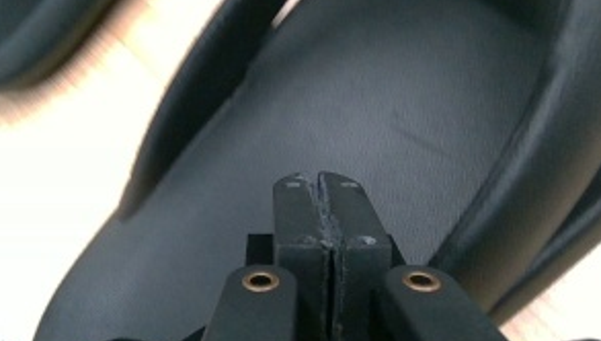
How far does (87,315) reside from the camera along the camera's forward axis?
15.5 cm

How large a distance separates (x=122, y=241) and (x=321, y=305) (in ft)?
0.350

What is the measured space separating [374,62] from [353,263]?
80 mm

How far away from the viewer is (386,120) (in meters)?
0.127

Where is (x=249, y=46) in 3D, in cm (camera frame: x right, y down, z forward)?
(-1.9, -4.5, 16.2)

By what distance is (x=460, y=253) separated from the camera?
0.076m

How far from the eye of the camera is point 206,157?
0.161 m

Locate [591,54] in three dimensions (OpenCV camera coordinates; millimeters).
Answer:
(43, -17, 69)

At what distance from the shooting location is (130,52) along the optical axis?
0.187 metres

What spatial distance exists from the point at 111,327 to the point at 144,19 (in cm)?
12.6

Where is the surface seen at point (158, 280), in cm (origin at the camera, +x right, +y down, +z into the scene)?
(-4.9, 3.8, 15.0)

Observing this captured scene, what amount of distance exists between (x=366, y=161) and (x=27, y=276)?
14.3 cm

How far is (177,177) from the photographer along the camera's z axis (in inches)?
6.38

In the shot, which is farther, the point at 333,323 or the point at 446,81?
the point at 446,81

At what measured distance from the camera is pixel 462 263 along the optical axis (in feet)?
0.249

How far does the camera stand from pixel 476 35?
4.88 inches

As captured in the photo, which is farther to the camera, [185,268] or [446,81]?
[185,268]

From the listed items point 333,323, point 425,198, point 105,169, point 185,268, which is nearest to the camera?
point 333,323

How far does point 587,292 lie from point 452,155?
5.3cm

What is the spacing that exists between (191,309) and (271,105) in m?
0.074

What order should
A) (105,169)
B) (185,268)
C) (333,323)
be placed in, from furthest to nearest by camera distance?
(105,169) > (185,268) > (333,323)

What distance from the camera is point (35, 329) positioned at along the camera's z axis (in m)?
0.159
